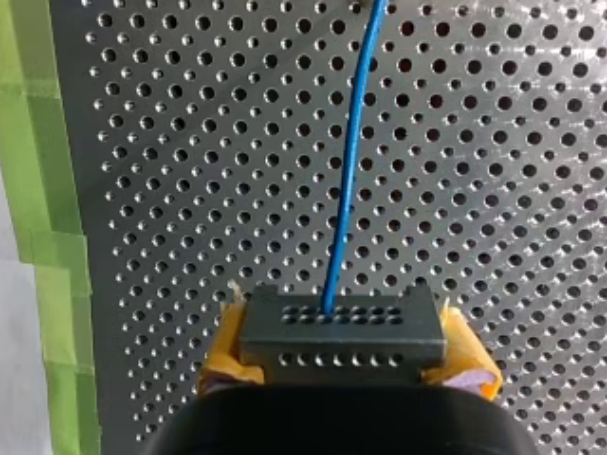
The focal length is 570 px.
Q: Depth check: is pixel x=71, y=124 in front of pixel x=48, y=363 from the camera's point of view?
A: yes
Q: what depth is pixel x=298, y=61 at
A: 34.8 centimetres
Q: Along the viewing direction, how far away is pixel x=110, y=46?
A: 35.9 centimetres
